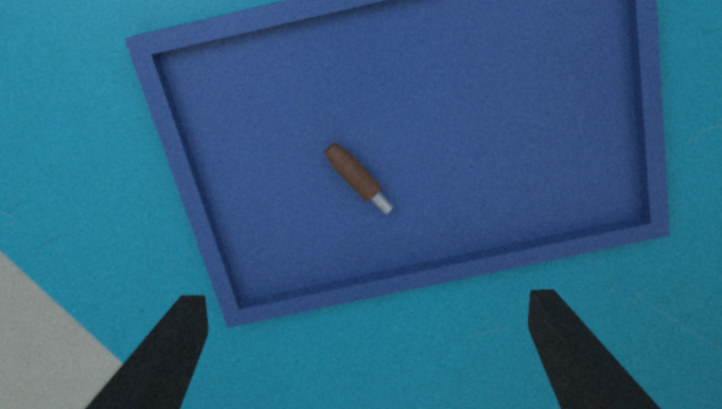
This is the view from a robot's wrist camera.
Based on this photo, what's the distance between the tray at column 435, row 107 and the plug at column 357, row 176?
4.3 cm
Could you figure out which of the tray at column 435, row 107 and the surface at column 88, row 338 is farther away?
The surface at column 88, row 338
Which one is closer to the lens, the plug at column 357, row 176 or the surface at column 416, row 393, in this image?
The plug at column 357, row 176
